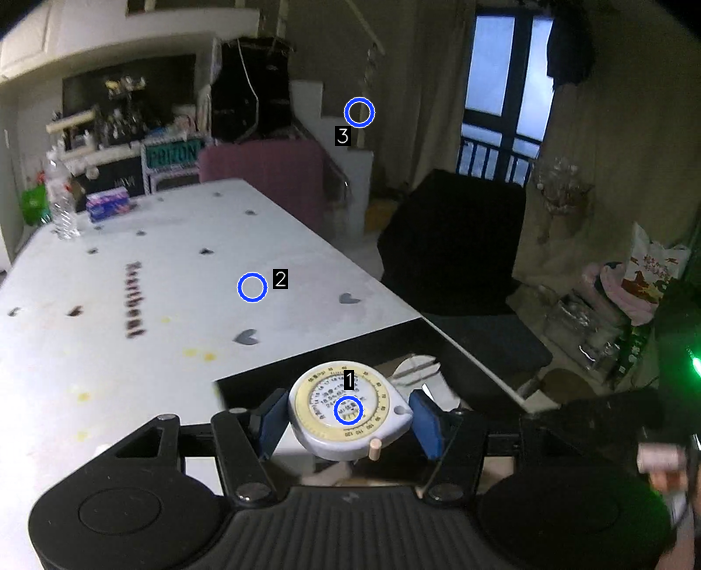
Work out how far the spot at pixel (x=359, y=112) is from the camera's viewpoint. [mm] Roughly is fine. 1952
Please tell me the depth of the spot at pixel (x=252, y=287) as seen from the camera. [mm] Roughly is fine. 445
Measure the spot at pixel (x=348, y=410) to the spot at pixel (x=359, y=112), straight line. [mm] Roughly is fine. 2349
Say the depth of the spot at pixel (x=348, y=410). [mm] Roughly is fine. 130
